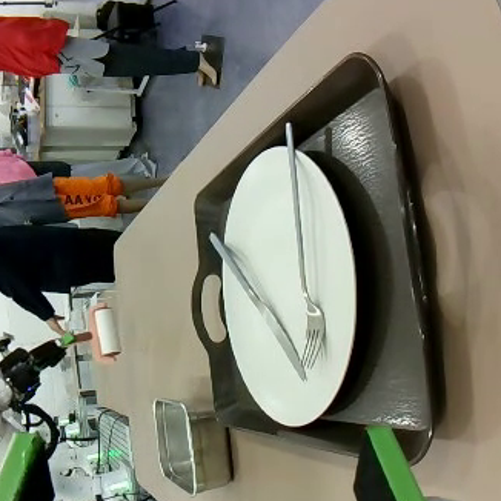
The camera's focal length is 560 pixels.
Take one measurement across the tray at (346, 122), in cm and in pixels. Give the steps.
Real size ≈ 29.8 cm
Edges: (291, 106), (328, 448)
Apparent size = √((328 - 291)² + (448 - 106)²) = 344 px
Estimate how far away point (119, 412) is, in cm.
239.7
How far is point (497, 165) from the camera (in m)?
0.29
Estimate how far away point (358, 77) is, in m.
0.39
